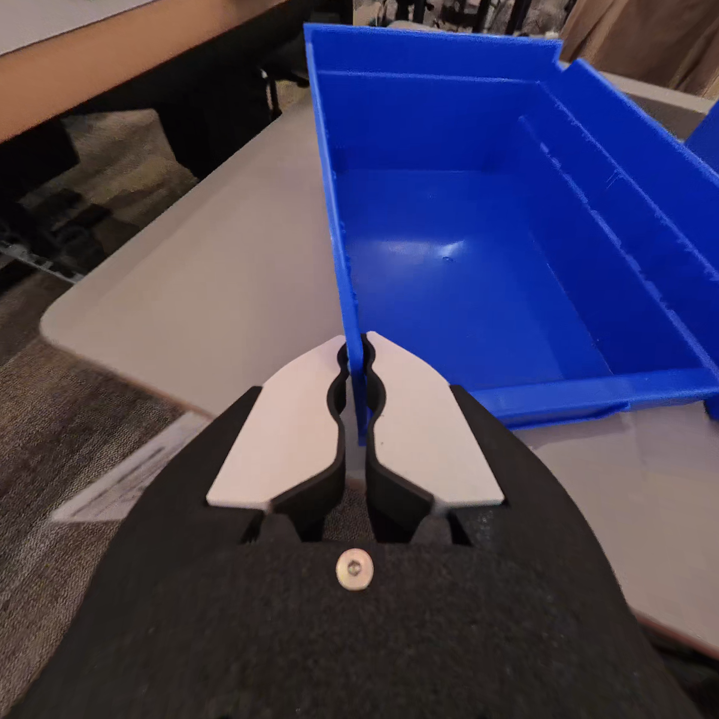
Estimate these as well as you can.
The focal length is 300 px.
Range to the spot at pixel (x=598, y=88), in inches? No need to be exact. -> It's 9 inches away.
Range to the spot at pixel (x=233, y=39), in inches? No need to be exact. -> It's 12 inches away.
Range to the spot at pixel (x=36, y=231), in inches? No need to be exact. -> It's 41 inches away.
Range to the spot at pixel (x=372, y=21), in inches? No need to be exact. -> It's 97 inches away.
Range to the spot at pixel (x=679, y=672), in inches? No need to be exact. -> It's 10 inches away.
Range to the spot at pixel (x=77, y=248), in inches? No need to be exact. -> It's 45 inches away.
